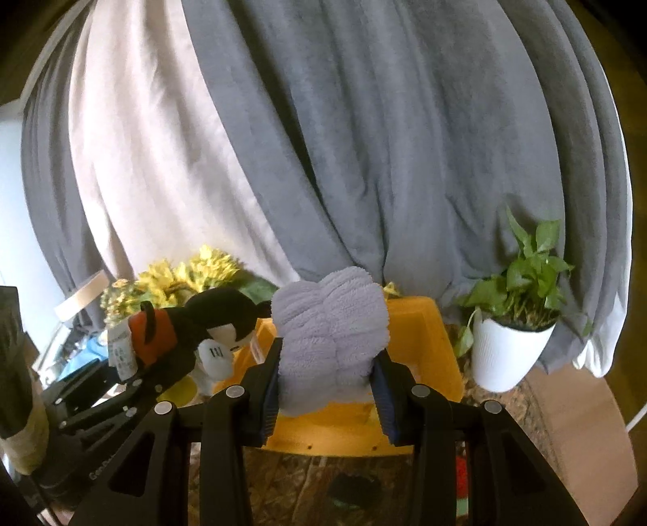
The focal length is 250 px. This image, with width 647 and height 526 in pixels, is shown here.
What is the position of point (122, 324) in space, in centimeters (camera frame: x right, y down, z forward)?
(-13.4, 3.0, 12.0)

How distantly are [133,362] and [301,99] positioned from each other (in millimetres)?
363

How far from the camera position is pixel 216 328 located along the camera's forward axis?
15.8 cm

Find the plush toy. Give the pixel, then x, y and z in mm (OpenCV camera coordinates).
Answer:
(218, 319), at (-76, 29, 162)

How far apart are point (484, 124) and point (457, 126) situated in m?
0.055

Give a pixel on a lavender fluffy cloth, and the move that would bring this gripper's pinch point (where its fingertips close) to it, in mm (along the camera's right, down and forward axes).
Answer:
(330, 336), offset (0, -13, -31)

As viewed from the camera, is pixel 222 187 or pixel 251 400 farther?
pixel 222 187

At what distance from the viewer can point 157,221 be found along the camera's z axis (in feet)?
1.400

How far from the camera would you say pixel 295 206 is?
14.69 inches

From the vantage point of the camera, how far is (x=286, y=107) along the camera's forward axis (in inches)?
12.34

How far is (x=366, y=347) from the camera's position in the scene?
96 mm

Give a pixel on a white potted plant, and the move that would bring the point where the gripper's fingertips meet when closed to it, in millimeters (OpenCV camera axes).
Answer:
(509, 347), offset (243, 56, 130)

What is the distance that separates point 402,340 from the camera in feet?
1.272

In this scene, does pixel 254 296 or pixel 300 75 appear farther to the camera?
pixel 254 296

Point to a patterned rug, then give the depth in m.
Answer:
[316,477], 0.271 m

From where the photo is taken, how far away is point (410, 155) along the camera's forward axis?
28.2cm

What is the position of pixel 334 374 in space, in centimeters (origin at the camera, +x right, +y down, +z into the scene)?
(0.3, 3.8, 9.4)

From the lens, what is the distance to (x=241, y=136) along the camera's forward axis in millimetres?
351

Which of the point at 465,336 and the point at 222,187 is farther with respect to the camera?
the point at 222,187

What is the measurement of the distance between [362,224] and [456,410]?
1.165 ft

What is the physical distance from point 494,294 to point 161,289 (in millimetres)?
455
